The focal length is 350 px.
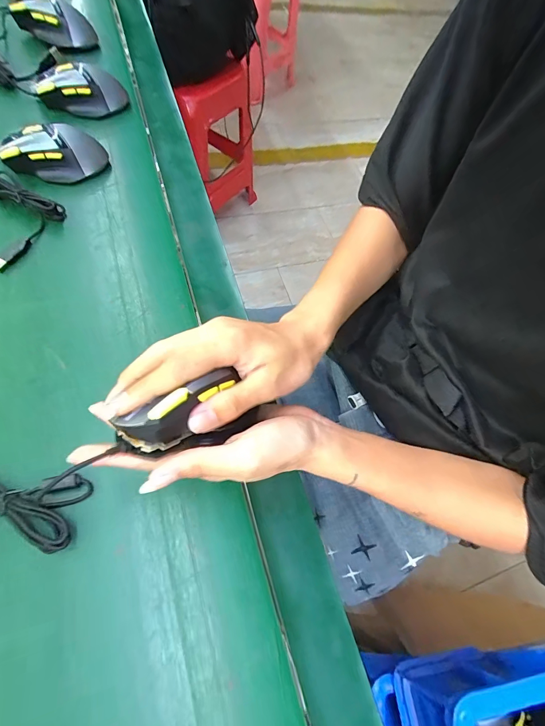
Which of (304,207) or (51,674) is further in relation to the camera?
(304,207)

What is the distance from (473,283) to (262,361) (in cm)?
18.2

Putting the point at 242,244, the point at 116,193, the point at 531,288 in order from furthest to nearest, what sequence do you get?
the point at 242,244 > the point at 116,193 > the point at 531,288

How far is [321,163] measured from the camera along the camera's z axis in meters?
1.696

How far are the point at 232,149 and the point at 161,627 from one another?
4.962ft

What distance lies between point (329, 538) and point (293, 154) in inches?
69.08

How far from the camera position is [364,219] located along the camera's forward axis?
1.263 ft

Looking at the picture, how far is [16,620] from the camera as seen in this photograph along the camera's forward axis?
248 millimetres

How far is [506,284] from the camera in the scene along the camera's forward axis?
25.2 cm

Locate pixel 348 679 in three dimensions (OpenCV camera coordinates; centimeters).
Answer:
(5.6, 23.6, 26.2)

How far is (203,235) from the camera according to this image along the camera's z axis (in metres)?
0.421

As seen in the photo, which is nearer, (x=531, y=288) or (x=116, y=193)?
(x=531, y=288)

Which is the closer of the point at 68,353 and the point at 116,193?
the point at 68,353

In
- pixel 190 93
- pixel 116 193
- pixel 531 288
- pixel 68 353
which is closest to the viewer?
pixel 531 288

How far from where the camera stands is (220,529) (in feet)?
0.963

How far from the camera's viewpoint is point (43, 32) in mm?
517

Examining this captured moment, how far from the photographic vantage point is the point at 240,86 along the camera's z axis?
109.0 cm

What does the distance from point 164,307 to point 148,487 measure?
216 millimetres

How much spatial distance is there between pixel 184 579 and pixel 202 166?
3.971 ft

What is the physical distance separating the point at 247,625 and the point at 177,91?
116.0 centimetres

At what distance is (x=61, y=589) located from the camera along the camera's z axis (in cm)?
26.0

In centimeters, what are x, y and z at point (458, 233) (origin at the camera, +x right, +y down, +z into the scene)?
(14.9, -10.4, 28.2)

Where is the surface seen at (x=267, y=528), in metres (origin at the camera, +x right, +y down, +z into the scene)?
(-0.004, 0.140, 0.298)
